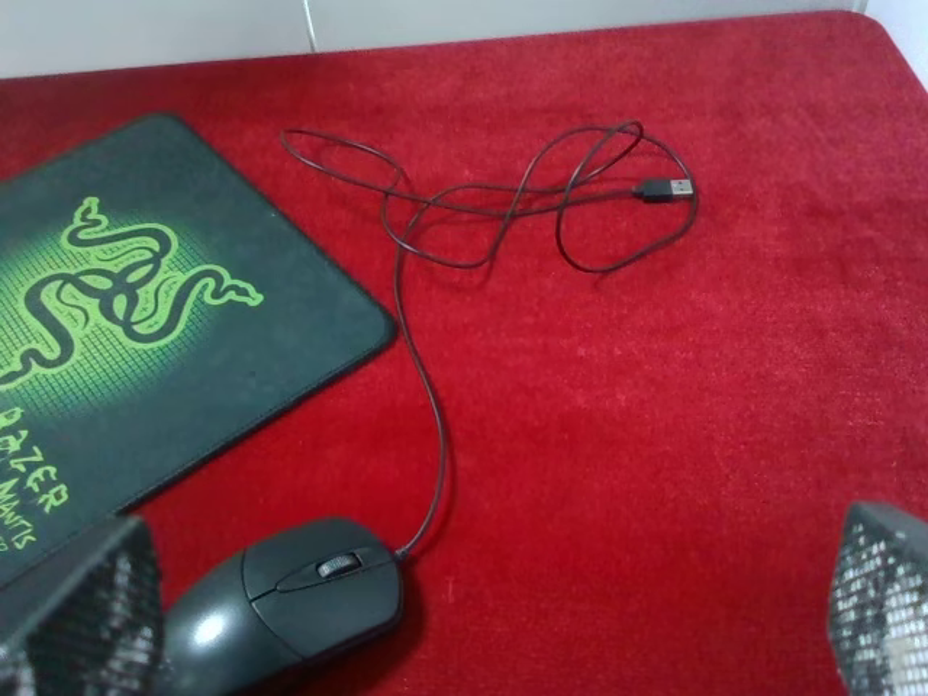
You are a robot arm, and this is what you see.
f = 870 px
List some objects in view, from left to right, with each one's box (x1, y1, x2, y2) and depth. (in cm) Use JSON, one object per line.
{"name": "black green mouse pad", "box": [0, 116, 394, 584], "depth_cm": 48.7}
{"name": "black computer mouse", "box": [155, 518, 403, 696], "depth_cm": 34.8}

